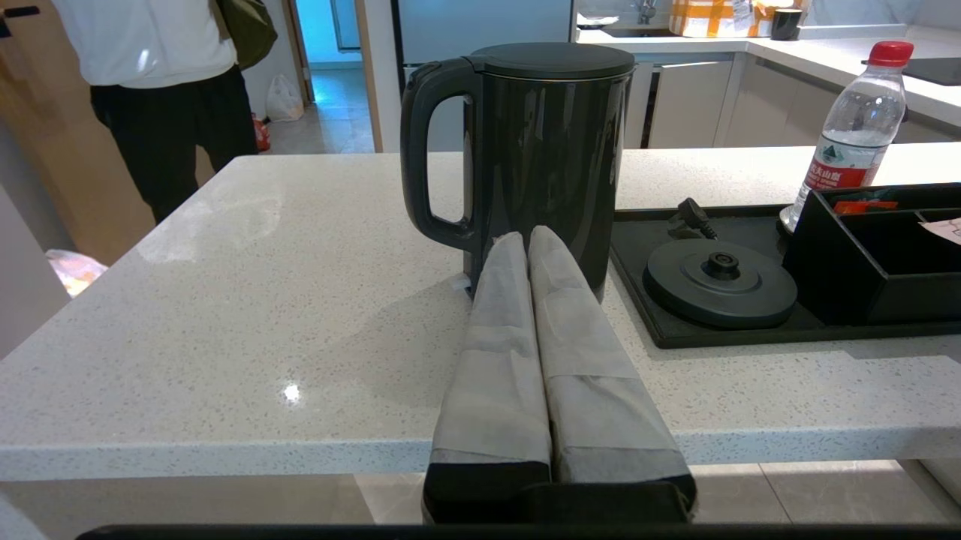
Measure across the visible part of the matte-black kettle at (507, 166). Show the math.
Actual span ≈ 17.2 cm
Endpoints: (400, 166), (619, 166)
Span in pixels = 619 - 400 = 219 px
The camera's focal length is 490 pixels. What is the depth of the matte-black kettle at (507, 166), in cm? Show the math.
Distance = focal length × actual span / span in pixels = 490 × 17.2 / 219 = 38.5 cm
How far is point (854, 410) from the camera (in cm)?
37.8
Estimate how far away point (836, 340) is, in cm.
44.7
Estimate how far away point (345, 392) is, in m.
0.400
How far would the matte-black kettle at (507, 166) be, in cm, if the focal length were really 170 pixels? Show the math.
Distance = focal length × actual span / span in pixels = 170 × 17.2 / 219 = 13.4 cm
